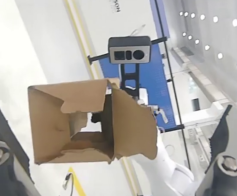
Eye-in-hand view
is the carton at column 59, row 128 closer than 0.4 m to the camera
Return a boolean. true
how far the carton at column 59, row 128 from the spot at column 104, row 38 The estimated distance from the spot at column 104, row 38 to the carton at column 59, row 128 is 2.99 m.
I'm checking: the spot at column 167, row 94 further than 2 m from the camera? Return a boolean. true
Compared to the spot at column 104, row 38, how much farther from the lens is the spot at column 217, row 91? Along the optical axis, the spot at column 217, row 91 is offset behind the spot at column 104, row 38 by 4.12 m.
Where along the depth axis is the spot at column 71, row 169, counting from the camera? The camera sees the spot at column 71, row 169 at a depth of 1.93 m.
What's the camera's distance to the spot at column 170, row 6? The spot at column 170, row 6 lies at roughly 7.80 m from the camera.
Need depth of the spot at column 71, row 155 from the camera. The spot at column 71, row 155 sits 0.21 m from the camera.
